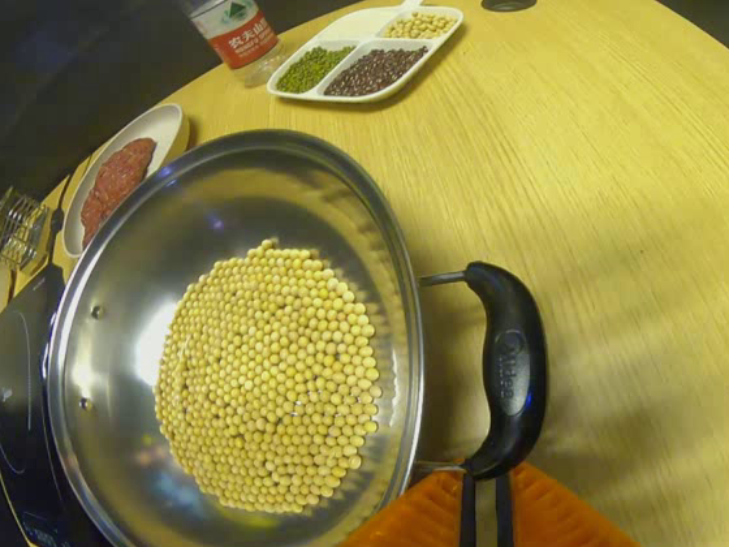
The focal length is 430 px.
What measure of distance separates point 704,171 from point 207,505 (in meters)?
0.37

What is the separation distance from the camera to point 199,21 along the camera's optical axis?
32.2cm

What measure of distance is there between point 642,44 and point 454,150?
0.20m

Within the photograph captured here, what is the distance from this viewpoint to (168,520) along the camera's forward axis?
0.649 ft

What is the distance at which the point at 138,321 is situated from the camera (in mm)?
280

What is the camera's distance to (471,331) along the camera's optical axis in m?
0.20

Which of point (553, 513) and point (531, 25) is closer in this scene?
point (553, 513)

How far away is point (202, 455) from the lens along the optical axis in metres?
0.23

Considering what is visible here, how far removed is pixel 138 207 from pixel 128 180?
0.17 m

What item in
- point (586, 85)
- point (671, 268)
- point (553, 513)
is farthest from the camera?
point (586, 85)

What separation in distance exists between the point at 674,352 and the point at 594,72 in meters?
0.23

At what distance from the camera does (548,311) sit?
18.3 cm

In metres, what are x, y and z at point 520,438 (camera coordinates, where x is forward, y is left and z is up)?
(0.115, -0.046, -0.059)

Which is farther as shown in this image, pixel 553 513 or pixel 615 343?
pixel 615 343

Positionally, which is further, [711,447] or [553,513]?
[711,447]

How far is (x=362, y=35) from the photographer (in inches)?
13.90

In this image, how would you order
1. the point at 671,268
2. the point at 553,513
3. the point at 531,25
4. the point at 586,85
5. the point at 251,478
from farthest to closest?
the point at 531,25 → the point at 586,85 → the point at 251,478 → the point at 671,268 → the point at 553,513

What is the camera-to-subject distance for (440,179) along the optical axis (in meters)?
0.25

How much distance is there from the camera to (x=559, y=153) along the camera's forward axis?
0.22m

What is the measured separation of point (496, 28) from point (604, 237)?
26.0 cm

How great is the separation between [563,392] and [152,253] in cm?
28.0

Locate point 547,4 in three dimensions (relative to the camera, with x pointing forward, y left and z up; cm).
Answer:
(29.7, -15.1, 30.1)

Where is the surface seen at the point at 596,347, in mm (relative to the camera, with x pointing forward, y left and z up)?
(165, -104, -38)
